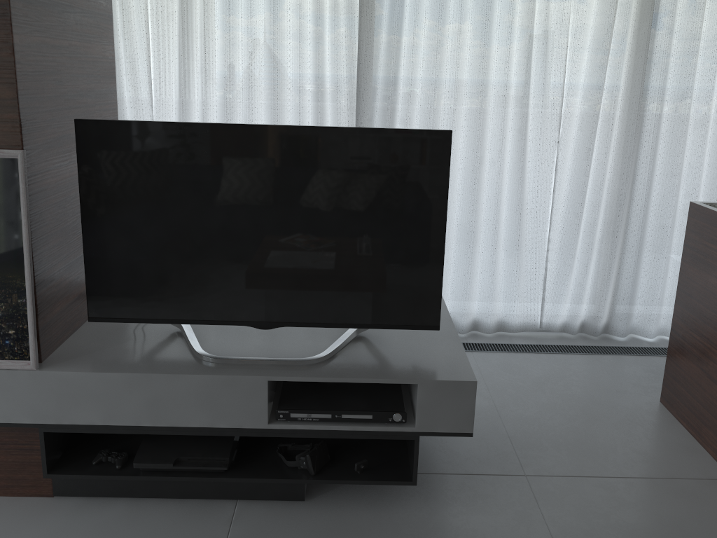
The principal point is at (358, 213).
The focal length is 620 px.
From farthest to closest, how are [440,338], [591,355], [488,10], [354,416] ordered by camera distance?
[591,355] → [488,10] → [440,338] → [354,416]

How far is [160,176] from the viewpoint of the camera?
6.73ft

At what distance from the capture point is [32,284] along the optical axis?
1939 millimetres

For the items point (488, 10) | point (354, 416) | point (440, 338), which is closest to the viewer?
point (354, 416)

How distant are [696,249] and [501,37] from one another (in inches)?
56.2

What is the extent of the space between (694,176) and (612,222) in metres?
0.51

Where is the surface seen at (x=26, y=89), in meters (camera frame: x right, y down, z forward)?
(-1.01, -0.38, 1.89)

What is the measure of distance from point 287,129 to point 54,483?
146 centimetres

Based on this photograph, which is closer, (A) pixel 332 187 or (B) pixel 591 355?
(A) pixel 332 187

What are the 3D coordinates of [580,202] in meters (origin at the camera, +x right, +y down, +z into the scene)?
(1.22, -0.06, 3.40)

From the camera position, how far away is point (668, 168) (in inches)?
134

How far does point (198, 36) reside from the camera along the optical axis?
130 inches

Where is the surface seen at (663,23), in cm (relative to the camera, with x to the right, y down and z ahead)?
(160, -100, 325)

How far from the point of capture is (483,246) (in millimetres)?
3526

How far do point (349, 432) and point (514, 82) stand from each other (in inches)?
83.1

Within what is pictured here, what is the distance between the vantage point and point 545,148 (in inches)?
133

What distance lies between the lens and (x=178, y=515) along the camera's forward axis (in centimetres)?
207

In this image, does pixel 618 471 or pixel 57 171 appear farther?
pixel 618 471

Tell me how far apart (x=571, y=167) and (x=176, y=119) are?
2198 millimetres

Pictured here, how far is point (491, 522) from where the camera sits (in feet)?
6.83

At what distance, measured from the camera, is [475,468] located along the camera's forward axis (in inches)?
93.4

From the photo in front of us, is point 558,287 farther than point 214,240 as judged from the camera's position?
Yes

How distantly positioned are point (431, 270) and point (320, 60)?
1.56 metres
